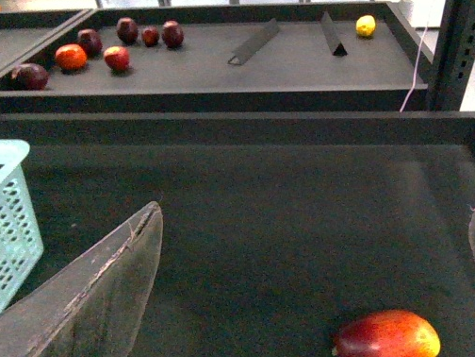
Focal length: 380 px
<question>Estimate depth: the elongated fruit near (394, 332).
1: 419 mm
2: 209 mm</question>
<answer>1: 419 mm</answer>
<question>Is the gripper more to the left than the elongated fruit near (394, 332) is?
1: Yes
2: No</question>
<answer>1: Yes</answer>
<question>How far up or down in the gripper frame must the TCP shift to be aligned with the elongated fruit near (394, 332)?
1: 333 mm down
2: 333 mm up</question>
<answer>1: 333 mm down</answer>
